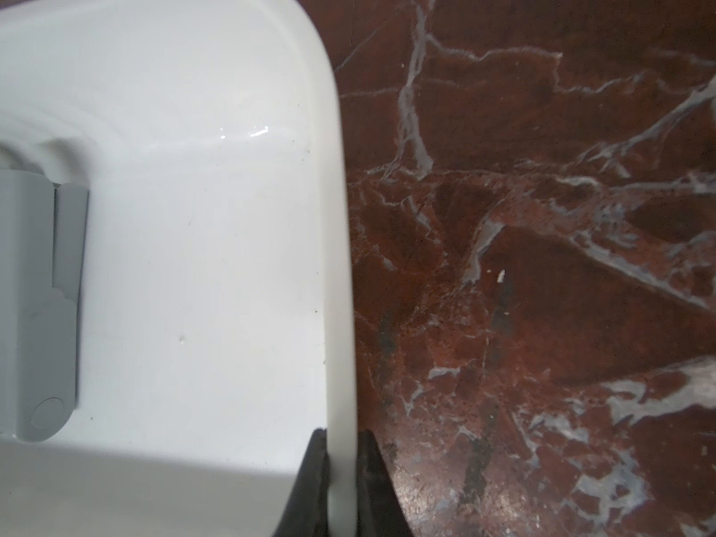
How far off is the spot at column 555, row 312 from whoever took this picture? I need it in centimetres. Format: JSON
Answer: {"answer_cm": 13.7}
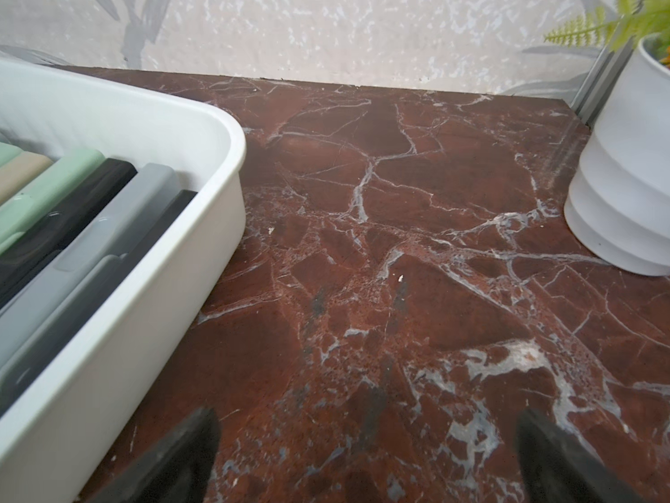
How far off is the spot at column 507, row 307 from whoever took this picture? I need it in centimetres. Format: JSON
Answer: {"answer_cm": 19.3}
